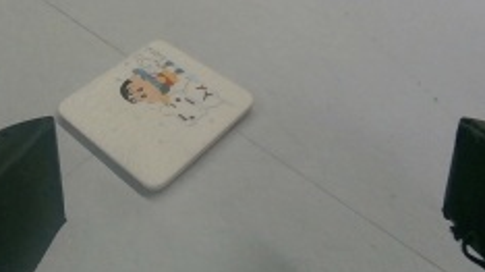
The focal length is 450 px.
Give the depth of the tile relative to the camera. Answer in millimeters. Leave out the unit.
175
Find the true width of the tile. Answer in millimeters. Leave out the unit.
57
